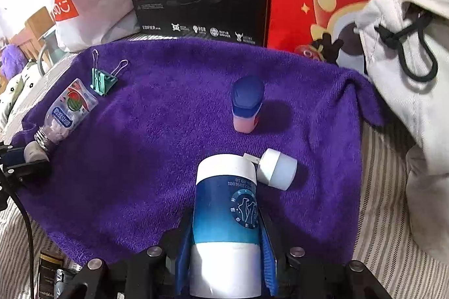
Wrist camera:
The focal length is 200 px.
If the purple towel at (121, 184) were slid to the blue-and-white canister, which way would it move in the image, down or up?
down
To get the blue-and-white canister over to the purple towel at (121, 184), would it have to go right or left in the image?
left
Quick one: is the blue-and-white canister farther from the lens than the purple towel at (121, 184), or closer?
closer
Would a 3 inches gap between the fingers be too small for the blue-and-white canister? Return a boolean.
False
